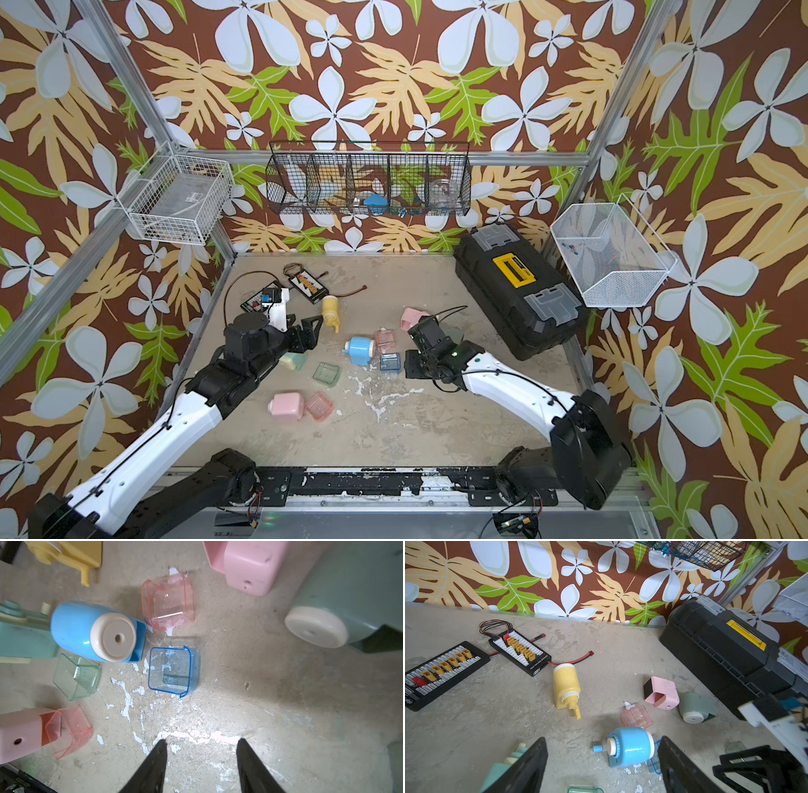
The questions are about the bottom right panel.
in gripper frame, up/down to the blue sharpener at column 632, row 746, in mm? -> That's 135 mm down, gripper frame.
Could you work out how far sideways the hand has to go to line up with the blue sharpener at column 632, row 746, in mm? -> About 46 mm right, I think.
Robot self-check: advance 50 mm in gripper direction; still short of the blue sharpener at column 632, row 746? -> Yes.
